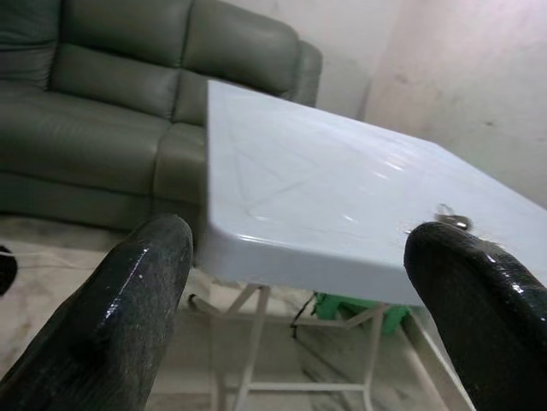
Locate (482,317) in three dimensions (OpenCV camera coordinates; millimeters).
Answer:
(41, 23, 70)

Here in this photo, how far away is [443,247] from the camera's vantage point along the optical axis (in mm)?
86

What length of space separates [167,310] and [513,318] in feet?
0.23

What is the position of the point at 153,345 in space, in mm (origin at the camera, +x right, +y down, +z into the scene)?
(-27, 30, 74)

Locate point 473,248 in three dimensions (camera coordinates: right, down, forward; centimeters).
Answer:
(4.4, 1.0, 7.9)

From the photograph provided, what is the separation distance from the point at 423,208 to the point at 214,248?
1.053 feet

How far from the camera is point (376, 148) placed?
2.477ft

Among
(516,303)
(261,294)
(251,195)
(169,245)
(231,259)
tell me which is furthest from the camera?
(261,294)

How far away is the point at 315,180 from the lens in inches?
17.60

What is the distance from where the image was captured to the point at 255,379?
98.5 cm

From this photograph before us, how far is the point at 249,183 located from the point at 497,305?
31.3cm

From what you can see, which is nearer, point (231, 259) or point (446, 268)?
point (446, 268)

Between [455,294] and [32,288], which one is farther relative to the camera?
[32,288]

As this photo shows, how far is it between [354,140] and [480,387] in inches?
28.02

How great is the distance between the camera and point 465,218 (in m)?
0.44

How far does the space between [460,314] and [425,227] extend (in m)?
0.03

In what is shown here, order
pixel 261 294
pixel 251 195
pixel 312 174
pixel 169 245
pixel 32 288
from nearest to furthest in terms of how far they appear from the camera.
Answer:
pixel 169 245, pixel 251 195, pixel 312 174, pixel 261 294, pixel 32 288

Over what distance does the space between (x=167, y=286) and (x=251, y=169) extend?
1.082 feet

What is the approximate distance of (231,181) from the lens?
356 millimetres

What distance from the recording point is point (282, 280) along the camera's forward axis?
0.29m

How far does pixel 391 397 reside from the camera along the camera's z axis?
1.11 meters

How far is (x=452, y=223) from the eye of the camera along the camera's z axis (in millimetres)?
443

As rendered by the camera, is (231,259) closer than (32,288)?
Yes
